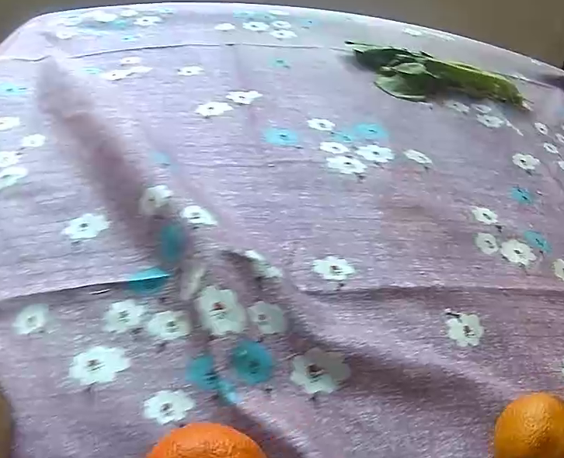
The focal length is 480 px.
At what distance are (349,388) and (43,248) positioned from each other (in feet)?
0.62

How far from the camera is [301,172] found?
32.3cm

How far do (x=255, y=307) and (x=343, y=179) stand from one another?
135 mm

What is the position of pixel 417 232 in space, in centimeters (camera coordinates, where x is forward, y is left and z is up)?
(29.5, -8.5, 0.1)

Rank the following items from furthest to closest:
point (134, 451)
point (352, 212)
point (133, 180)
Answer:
point (352, 212) > point (133, 180) > point (134, 451)

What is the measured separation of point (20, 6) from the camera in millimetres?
1070

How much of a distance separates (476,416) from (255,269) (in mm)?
130

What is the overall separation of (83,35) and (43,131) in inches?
8.61

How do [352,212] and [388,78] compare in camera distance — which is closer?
[352,212]

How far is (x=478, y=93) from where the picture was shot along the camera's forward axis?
1.544 feet

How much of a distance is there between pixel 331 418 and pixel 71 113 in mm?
300

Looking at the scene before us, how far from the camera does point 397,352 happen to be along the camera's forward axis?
218 mm

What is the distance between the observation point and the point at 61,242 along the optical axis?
26.1 cm

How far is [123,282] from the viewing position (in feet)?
0.79

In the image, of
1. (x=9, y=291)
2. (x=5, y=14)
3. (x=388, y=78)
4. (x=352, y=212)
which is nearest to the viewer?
(x=9, y=291)

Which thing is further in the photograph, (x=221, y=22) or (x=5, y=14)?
(x=5, y=14)

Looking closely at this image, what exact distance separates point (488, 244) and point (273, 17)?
399 mm

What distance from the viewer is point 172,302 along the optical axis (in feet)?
0.77

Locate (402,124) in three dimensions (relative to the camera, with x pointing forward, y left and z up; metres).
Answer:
(0.394, -0.102, 0.092)

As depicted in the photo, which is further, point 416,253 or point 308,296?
point 416,253

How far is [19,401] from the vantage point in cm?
18.6

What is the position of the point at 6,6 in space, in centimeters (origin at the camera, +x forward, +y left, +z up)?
(105.9, 69.6, 66.9)

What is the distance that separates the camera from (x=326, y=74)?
0.45 meters
